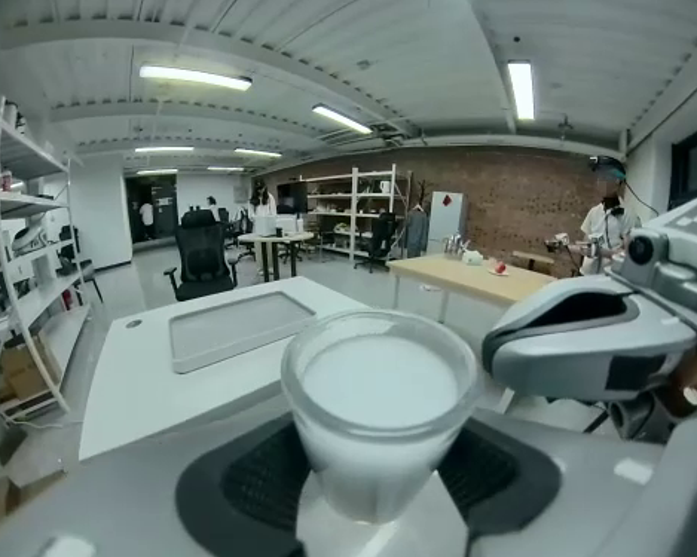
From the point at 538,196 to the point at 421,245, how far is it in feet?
6.013

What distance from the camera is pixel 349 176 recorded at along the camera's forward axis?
3.817 meters

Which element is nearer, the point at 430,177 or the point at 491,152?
the point at 491,152

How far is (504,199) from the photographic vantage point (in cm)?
269.2

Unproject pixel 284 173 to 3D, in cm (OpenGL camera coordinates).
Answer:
(-170.9, 278.6, -566.0)

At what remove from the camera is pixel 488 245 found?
2.968 metres

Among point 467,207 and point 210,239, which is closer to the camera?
point 210,239

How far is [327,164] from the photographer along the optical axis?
4.720 meters

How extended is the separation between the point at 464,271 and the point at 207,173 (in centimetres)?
614.8

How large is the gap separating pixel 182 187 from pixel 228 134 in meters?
1.992

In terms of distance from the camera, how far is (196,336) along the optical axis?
42.0cm

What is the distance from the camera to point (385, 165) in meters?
3.852

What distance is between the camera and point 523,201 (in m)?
2.520

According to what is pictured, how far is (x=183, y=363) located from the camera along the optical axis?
0.329 m

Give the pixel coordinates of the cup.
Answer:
(379,404)

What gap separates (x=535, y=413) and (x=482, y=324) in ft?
3.435

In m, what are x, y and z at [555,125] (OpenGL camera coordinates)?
(2.482, 2.011, -1.834)

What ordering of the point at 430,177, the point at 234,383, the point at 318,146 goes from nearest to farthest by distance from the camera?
the point at 234,383, the point at 430,177, the point at 318,146
